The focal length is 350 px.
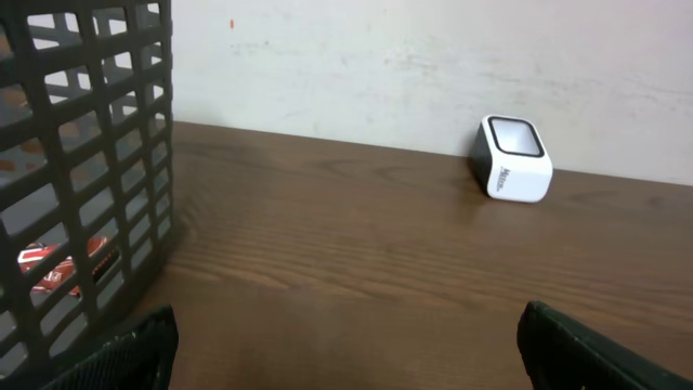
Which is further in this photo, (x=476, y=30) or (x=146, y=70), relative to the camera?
(x=476, y=30)

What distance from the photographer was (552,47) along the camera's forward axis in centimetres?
52.6

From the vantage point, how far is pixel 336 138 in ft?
2.018

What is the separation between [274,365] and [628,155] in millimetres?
678

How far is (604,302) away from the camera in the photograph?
34.5 centimetres

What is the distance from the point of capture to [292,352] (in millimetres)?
264

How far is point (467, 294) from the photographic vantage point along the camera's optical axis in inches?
13.22

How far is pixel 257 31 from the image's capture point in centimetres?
53.6

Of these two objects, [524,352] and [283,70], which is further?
[283,70]

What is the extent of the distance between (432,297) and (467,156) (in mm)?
358

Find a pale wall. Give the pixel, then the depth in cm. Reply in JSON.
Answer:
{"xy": [434, 54], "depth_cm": 53.9}

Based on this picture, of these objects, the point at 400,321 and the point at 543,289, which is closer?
the point at 400,321

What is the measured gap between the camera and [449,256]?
381mm

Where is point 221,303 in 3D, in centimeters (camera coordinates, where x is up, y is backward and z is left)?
(-9.1, -29.4, 10.7)

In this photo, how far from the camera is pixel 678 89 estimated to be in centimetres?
55.1

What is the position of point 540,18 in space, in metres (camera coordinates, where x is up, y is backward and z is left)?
(0.257, -0.508, -0.280)

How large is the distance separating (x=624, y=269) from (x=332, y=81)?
46.4 centimetres

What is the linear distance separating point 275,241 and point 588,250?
368 mm
